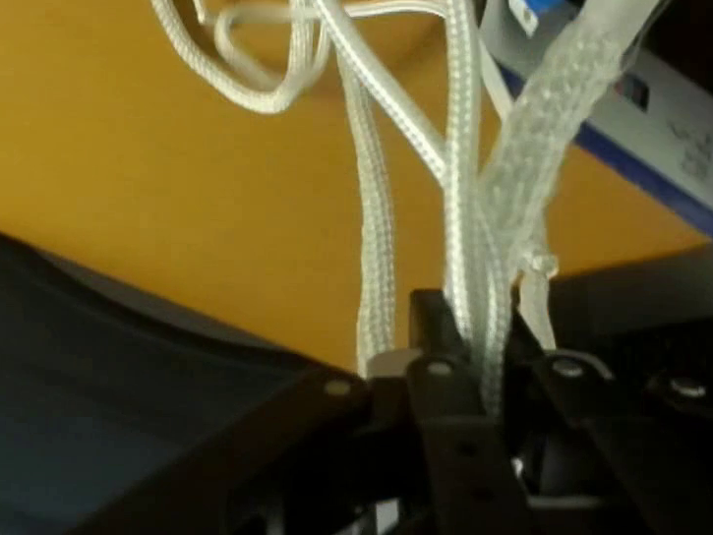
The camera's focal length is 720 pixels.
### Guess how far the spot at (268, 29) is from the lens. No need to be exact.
0.50 m.

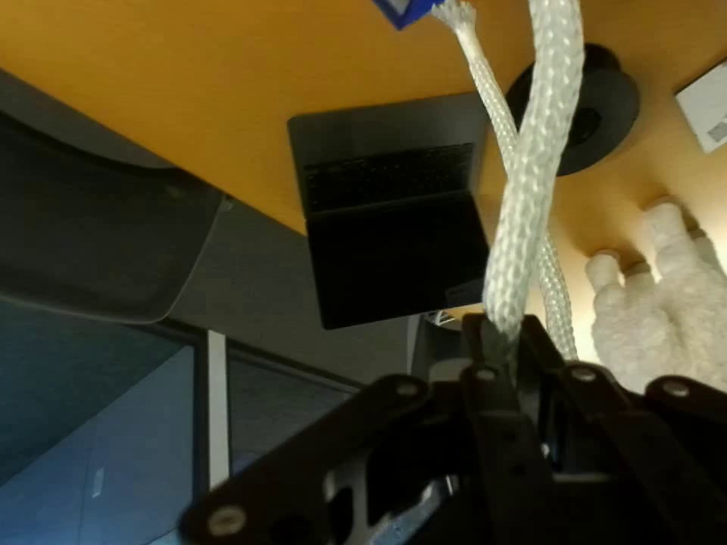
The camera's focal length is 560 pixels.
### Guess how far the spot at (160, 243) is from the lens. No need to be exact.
0.88 m.

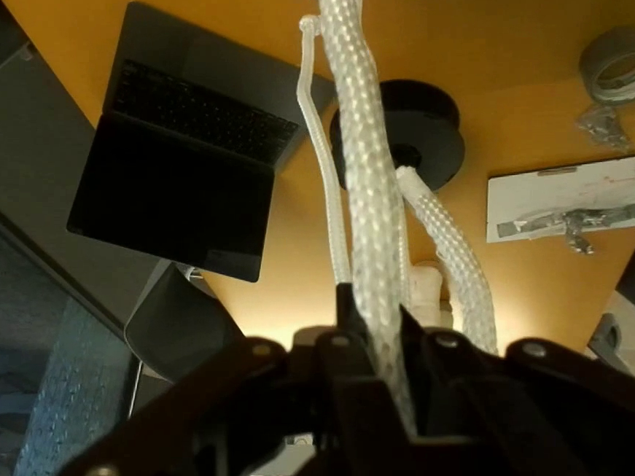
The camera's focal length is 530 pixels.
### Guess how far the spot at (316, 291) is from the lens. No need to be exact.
1.33 m.

